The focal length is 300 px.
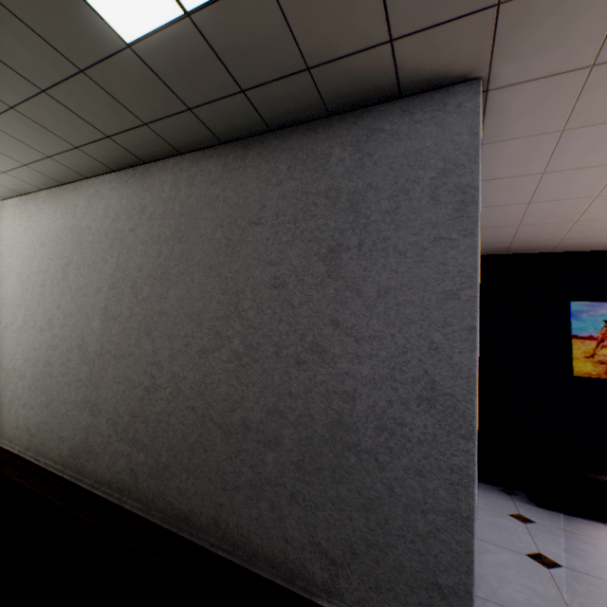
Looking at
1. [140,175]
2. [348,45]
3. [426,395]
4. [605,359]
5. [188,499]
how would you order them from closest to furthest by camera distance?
[426,395]
[348,45]
[188,499]
[140,175]
[605,359]

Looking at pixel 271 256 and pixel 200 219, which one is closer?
pixel 271 256

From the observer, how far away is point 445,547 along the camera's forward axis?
1.41m

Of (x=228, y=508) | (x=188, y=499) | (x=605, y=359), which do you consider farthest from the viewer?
(x=605, y=359)

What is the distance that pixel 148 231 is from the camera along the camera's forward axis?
286cm

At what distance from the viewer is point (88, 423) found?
2.64 meters

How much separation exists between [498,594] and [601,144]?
308 centimetres

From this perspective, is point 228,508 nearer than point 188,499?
Yes

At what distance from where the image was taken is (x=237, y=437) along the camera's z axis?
6.55 ft

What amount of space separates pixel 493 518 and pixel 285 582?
225 cm

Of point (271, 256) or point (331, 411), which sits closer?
point (331, 411)

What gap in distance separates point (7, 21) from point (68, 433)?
3.02m

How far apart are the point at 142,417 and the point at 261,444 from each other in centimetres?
110

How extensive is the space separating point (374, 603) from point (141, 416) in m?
1.94

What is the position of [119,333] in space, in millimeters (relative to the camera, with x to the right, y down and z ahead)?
(-1644, 268, 2719)

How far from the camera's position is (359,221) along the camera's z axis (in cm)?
196

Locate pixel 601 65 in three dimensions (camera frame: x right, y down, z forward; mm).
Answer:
(1640, -1306, 1669)

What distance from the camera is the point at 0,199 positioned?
14.6 feet

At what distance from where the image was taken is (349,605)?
59.8 inches

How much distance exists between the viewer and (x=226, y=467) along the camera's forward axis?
198cm

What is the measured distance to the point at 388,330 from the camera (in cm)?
173

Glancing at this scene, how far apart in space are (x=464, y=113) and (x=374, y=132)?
0.54m

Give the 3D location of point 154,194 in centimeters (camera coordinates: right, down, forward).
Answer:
(-145, -105, 295)
